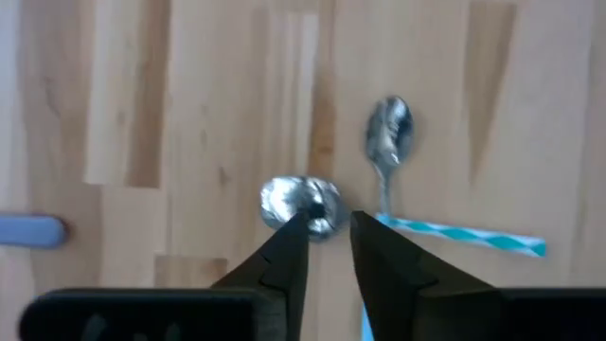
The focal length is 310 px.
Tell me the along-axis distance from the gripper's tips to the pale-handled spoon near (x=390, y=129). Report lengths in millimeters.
87 mm
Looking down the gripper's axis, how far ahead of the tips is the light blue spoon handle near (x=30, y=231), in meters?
0.056 m
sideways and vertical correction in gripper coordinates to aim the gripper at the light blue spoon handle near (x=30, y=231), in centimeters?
16.9 cm to the left, 3.6 cm down
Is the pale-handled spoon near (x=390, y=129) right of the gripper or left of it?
Right
